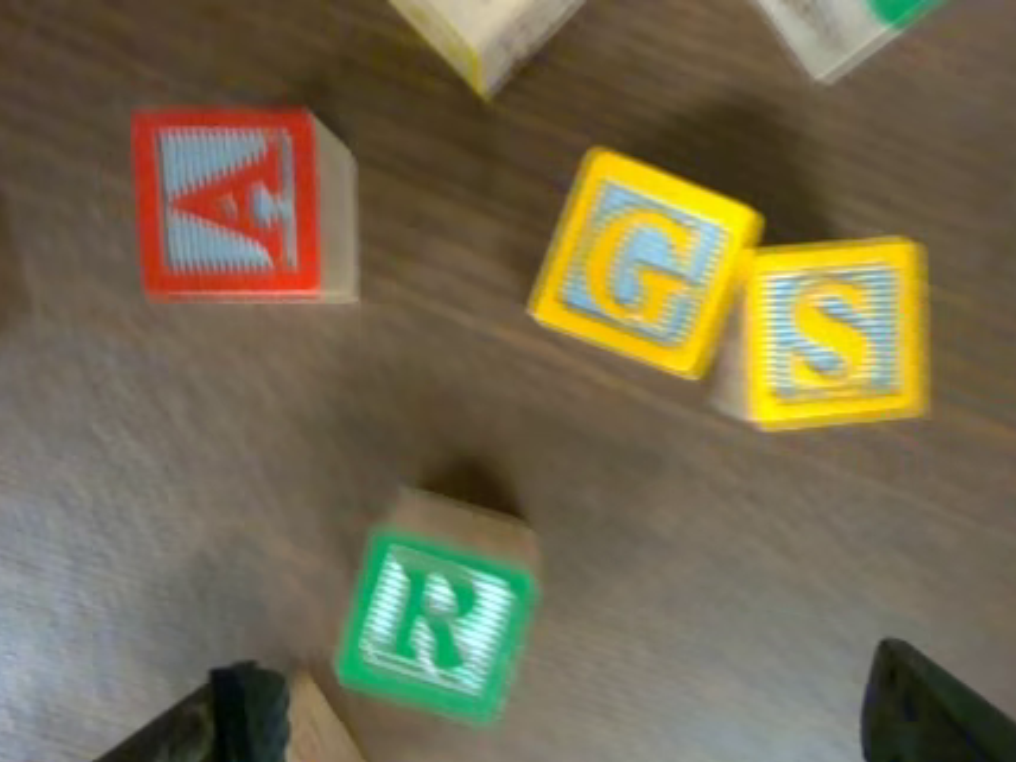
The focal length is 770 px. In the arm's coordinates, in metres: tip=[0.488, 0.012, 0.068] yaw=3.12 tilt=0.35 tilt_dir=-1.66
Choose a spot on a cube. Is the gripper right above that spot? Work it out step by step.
Cube: pixel (445, 597)
Going straight down, the gripper lands at: (538, 590)
Gap right in the image ≈ -0.017 m
Gap up in the image ≈ -0.001 m
Image right, in the arm's axes = (cos(yaw), sin(yaw)) = (cos(3.12), sin(3.12)) = (-1.000, 0.022)
Image up, in the arm's axes = (-sin(yaw), cos(yaw)) = (-0.022, -1.000)
Move = gap right * image right + gap up * image up = -0.017 * (-1.000, 0.022) + (-0.001) * (-0.022, -1.000) = (0.017, 0.001) m
Target = tip + move = (0.488, 0.012) + (0.017, 0.001) = (0.505, 0.013) m
Length of the move = sqrt(0.017^2 + 0.001^2) = 0.017 m
Lined up (within 0.02 m)? 0.017 < 0.02, so yes
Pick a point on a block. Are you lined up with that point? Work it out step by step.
Block: pixel (245, 169)
Going straight down, the gripper lands at: (538, 590)
Gap right in the image ≈ -0.050 m
Gap up in the image ≈ 0.072 m
Image right, in the arm's axes = (cos(yaw), sin(yaw)) = (cos(3.12), sin(3.12)) = (-1.000, 0.022)
Image up, in the arm's axes = (-sin(yaw), cos(yaw)) = (-0.022, -1.000)
Move = gap right * image right + gap up * image up = -0.050 * (-1.000, 0.022) + 0.072 * (-0.022, -1.000) = (0.048, -0.073) m
Target = tip + move = (0.488, 0.012) + (0.048, -0.073) = (0.536, -0.061) m
Length of the move = sqrt(0.048^2 + (-0.073)^2) = 0.087 m
Lined up (within 0.02 m)? 0.087 >= 0.02, so no
